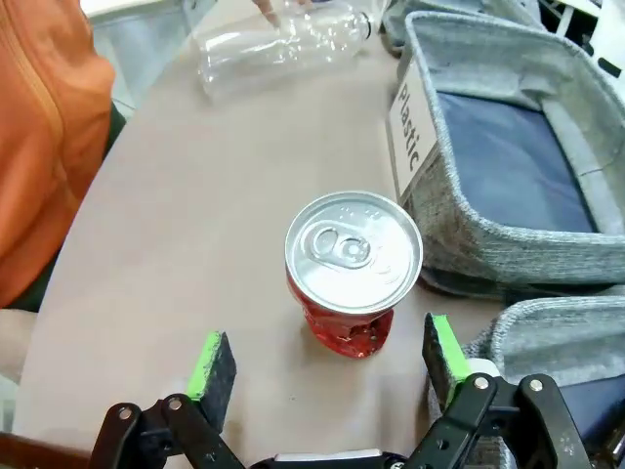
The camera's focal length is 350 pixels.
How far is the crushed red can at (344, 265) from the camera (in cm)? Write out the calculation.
Physical size ~ 4.9 cm
Edge pixels: (286, 236), (403, 296)
Size in the image = sqrt((403 - 286)**2 + (296 - 236)**2) = 131 px
Depth = focal length * physical size / size in the image = 350 * 4.9 / 131 = 13.1 cm
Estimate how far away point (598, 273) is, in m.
0.188
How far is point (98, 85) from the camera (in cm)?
30.8
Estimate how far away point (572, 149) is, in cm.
31.1
